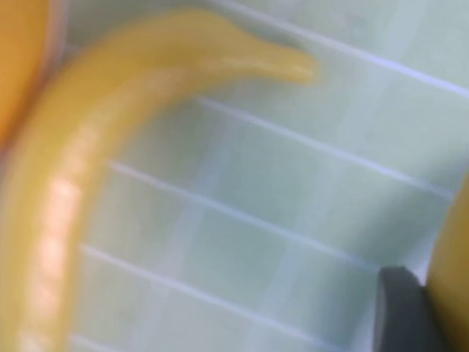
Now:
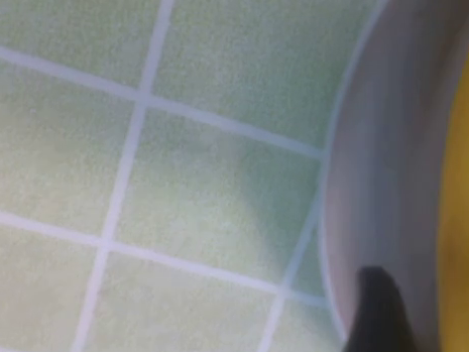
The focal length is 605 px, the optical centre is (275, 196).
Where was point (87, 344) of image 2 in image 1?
out of view
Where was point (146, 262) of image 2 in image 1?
out of view
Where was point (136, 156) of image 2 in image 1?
[263, 349]
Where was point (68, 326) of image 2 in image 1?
out of view
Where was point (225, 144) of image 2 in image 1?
[314, 347]
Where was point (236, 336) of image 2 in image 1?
out of view
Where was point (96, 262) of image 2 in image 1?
out of view
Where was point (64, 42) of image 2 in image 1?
[232, 286]
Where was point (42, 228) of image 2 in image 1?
out of view
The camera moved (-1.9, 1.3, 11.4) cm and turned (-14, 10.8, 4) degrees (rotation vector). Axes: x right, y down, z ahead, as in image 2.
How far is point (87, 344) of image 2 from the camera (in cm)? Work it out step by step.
Match in image 1: out of view, so can't triangulate
Estimated depth: about 16.5 cm
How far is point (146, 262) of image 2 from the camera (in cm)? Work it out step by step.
Match in image 1: out of view, so can't triangulate
Estimated depth: about 15.9 cm
